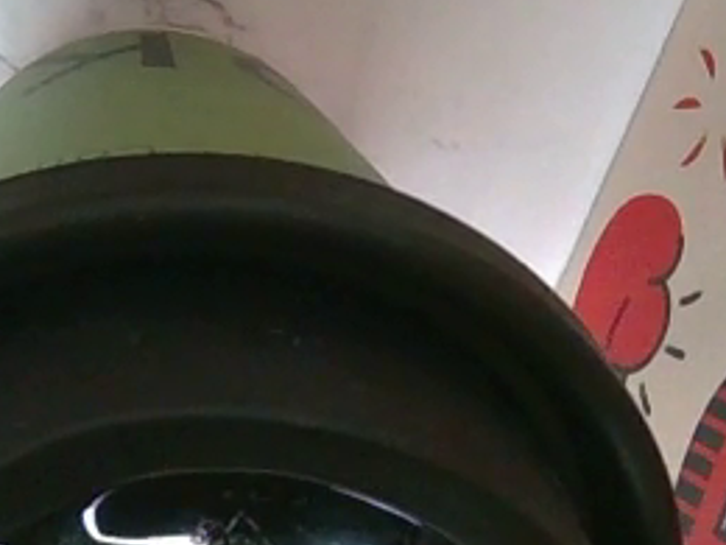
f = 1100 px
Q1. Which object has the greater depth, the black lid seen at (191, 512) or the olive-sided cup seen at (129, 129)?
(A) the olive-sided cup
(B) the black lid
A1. A

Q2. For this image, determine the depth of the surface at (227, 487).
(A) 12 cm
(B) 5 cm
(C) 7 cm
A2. C

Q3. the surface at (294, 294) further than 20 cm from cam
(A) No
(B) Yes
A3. A

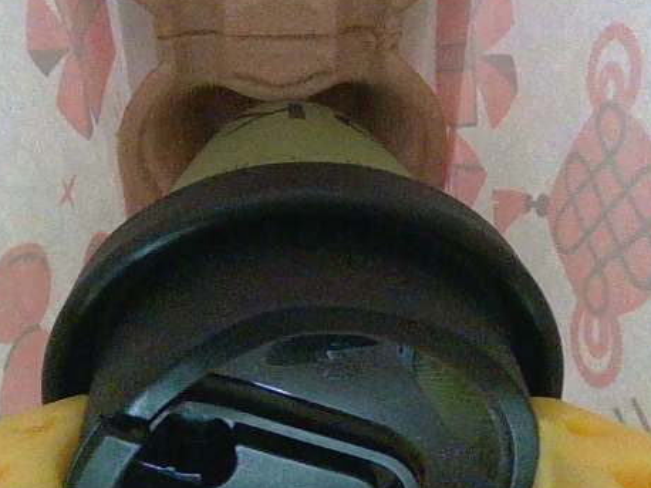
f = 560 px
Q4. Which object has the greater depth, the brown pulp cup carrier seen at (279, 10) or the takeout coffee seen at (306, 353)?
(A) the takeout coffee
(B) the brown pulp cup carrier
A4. B

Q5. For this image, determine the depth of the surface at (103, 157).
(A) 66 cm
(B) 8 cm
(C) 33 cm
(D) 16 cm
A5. D

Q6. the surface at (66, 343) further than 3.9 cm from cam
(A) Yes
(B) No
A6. A

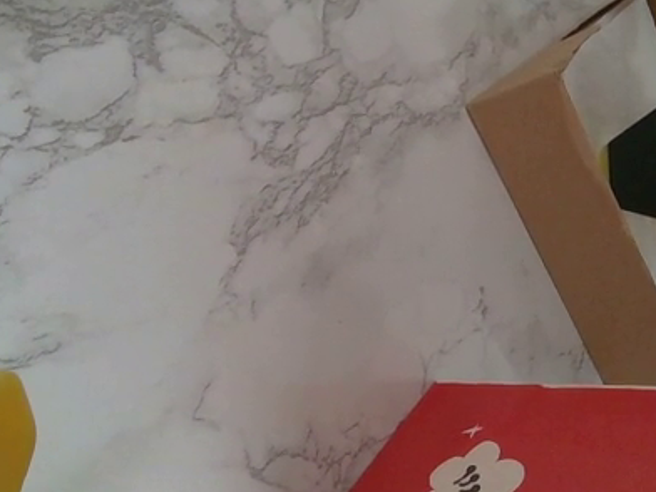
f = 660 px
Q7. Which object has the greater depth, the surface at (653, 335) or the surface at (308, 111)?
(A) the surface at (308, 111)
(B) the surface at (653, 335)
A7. B

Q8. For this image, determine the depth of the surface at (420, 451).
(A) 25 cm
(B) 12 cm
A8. A

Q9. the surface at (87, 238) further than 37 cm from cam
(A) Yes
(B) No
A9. B

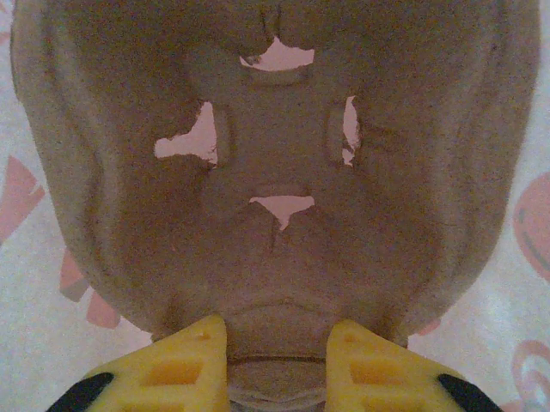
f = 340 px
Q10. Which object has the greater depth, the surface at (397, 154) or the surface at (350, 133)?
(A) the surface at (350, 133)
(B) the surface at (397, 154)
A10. A

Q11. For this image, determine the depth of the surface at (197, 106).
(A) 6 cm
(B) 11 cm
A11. B

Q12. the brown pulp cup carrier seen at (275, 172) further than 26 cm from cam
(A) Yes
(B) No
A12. B

